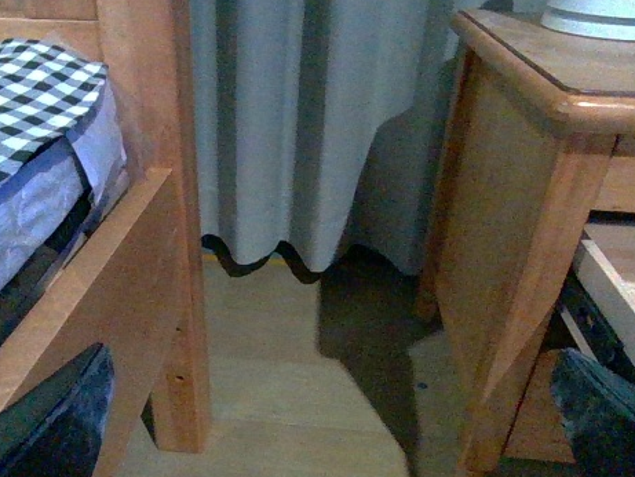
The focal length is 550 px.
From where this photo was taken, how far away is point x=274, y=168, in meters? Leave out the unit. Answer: 0.899
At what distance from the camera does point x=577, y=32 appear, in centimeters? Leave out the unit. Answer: 57.7
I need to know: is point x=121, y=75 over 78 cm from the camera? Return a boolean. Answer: false
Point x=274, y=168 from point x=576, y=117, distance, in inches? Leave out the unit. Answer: 22.7
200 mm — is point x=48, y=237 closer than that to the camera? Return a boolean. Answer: false
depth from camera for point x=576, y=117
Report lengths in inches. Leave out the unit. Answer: 14.8
